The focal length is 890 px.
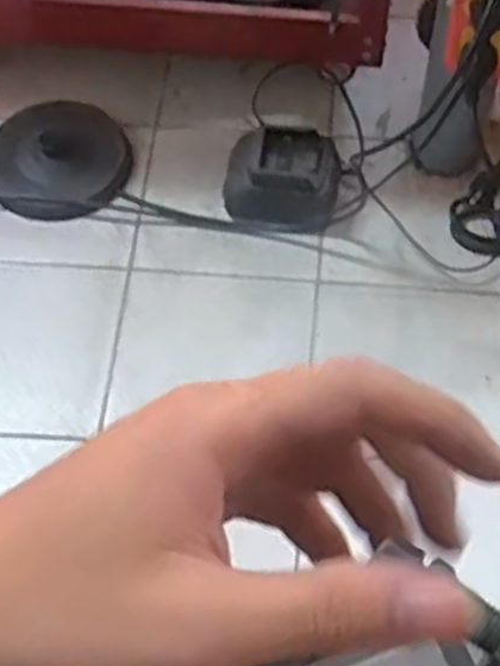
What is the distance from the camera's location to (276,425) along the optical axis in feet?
0.70

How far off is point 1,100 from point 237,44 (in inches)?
10.70

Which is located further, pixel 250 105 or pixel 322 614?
pixel 250 105

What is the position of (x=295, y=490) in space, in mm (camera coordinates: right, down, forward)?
(14, 48, 265)

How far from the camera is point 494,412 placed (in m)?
0.86

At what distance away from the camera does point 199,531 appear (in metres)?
0.21

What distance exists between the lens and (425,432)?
0.22m

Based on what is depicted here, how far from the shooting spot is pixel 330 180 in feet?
3.11

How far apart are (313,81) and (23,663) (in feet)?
2.98

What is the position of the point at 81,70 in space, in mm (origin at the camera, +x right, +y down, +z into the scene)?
(-189, -294, 1076)

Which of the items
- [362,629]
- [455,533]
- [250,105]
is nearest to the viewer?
[362,629]

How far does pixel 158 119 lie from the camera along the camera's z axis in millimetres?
1048

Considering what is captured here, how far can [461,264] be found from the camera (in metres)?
0.94

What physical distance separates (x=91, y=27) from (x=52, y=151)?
0.551ft

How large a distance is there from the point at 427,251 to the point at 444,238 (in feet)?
0.08

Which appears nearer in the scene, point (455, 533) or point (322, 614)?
point (322, 614)

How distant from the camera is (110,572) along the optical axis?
201mm

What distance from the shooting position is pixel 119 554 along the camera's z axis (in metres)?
0.20

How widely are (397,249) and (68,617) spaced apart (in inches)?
31.31

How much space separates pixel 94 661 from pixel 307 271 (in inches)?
30.23

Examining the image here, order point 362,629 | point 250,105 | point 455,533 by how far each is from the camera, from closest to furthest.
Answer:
1. point 362,629
2. point 455,533
3. point 250,105

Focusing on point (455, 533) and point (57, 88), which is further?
point (57, 88)

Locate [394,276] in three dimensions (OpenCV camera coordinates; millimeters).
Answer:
(153, -57, 941)
